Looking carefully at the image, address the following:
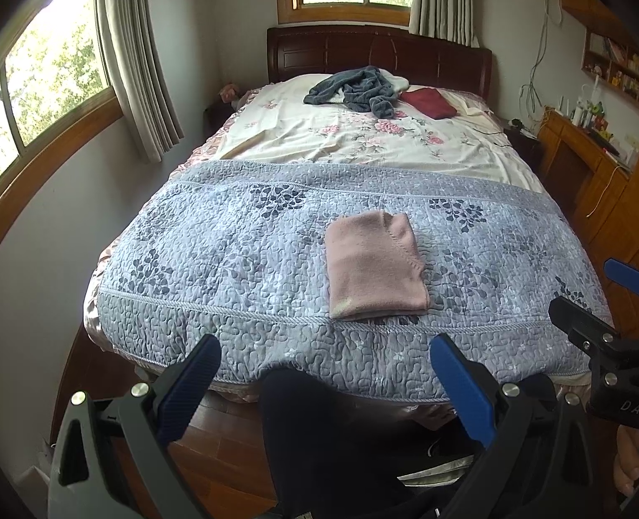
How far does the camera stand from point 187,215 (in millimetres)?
724

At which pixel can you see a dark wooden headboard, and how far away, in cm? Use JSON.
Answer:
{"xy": [378, 50], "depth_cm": 143.2}

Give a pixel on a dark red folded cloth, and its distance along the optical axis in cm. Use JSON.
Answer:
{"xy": [428, 101], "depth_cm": 129.6}

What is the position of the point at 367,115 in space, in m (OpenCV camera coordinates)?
(0.260, -0.804, 1.245)

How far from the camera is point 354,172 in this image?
897 millimetres

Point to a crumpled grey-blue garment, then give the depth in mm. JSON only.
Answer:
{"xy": [357, 90], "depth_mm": 1301}

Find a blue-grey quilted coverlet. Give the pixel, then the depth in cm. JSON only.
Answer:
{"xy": [248, 259], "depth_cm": 61.3}

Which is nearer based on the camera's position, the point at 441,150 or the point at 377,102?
the point at 441,150

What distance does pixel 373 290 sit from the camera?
0.51 m

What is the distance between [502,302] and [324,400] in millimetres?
485

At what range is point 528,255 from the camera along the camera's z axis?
1.940ft

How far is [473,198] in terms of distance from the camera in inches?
30.62

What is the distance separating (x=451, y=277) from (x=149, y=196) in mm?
1602

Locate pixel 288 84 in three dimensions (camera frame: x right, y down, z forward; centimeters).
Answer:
(-23.2, -124.7, 150.3)

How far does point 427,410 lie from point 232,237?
0.65 m

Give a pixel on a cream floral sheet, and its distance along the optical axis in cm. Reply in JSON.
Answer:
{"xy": [366, 133], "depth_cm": 111.8}

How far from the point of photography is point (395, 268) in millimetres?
546

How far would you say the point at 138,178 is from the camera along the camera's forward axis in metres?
1.17

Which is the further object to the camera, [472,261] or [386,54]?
[386,54]

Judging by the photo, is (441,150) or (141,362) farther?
(441,150)

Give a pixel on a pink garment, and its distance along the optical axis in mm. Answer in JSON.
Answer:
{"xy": [374, 265], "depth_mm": 539}

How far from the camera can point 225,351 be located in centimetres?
48.1

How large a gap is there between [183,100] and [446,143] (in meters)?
1.73
